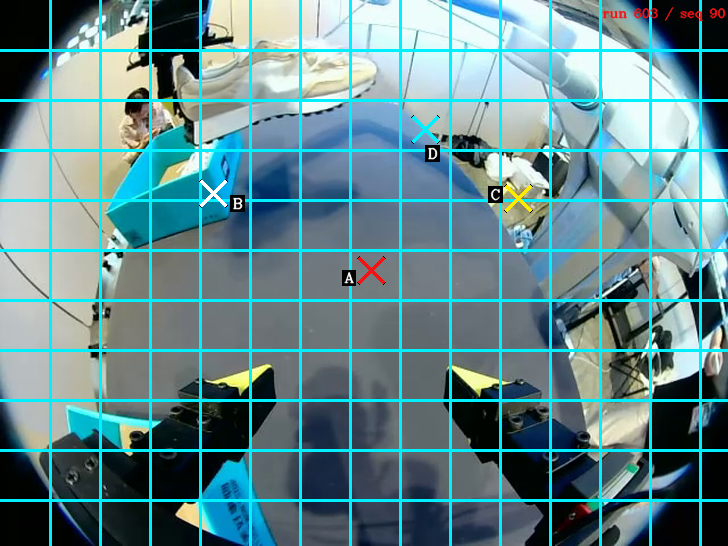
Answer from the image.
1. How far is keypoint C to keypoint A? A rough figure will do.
About 230 centimeters apart.
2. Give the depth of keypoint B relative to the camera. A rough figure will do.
Estimated at 39 centimeters.
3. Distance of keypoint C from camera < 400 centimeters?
yes
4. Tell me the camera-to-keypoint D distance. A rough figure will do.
Estimated at 205 centimeters.
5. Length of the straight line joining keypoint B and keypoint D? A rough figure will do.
approx 235 centimeters
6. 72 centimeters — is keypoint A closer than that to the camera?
yes
